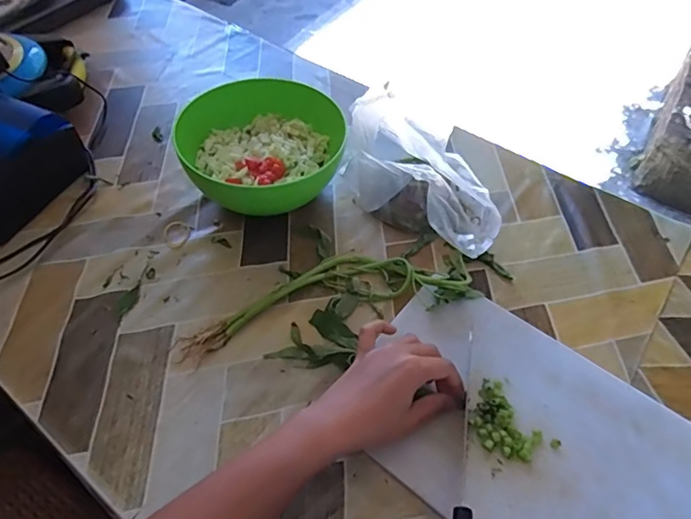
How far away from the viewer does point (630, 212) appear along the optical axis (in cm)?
62.7

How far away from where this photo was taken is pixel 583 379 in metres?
0.48

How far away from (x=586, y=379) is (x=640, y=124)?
221.1 cm

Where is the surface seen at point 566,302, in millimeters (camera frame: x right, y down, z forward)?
(225, 44, 544)

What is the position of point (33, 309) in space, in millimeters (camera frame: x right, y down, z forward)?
(-314, 50, 505)

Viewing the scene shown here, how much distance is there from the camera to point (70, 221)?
574mm

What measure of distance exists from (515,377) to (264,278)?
26.2 centimetres

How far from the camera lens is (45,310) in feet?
1.66

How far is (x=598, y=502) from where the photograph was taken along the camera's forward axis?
0.42m

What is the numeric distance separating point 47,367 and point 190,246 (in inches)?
7.25

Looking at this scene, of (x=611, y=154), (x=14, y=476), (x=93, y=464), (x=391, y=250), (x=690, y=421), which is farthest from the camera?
(x=611, y=154)

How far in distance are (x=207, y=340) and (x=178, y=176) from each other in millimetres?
247

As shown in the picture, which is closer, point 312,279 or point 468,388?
point 468,388

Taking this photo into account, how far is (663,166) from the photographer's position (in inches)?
76.43

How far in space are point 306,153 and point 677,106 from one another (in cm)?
191.4

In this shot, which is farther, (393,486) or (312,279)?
(312,279)

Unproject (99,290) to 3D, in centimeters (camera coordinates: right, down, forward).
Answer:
(-25.6, 3.2, 52.4)

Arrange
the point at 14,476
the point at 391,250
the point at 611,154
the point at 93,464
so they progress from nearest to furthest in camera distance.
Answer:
the point at 93,464 < the point at 391,250 < the point at 14,476 < the point at 611,154

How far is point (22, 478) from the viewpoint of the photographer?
67.3 centimetres

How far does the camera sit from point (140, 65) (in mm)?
782

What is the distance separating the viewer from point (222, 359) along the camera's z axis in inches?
18.97

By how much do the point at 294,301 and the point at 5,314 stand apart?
0.939 feet

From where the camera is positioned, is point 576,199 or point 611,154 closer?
point 576,199
